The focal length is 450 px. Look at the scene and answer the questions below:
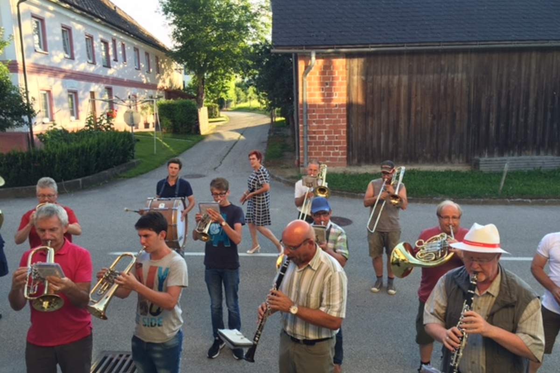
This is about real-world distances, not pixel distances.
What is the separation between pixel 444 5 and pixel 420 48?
128 inches

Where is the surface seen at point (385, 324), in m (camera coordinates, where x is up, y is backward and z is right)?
(-1.81, -5.83, 1.38)

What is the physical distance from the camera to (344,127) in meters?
15.7

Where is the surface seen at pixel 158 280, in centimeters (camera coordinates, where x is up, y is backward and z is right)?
(-77, -363, -99)

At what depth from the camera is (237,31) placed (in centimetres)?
3634

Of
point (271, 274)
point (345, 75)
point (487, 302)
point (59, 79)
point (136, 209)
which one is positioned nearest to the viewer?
point (487, 302)

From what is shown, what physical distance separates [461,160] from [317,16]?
746 cm

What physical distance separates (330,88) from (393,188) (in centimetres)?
955

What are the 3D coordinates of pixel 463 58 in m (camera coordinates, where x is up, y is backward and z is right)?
(4.48, -15.63, 6.44)

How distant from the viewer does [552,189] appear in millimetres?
12828

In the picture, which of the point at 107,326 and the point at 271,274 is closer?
the point at 107,326

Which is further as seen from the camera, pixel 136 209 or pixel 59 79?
pixel 59 79

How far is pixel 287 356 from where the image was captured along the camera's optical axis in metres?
3.51

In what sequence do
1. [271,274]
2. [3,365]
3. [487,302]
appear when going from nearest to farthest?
1. [487,302]
2. [3,365]
3. [271,274]

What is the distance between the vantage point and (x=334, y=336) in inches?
140

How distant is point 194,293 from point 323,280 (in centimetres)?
395

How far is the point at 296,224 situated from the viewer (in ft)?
10.8

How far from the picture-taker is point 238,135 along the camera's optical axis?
29.8 meters

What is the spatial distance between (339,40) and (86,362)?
13.6 metres

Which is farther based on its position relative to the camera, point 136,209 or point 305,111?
point 305,111

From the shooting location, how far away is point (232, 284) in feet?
16.8

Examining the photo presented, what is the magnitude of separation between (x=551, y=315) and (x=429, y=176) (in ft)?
36.6

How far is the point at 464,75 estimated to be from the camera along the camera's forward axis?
51.5 ft
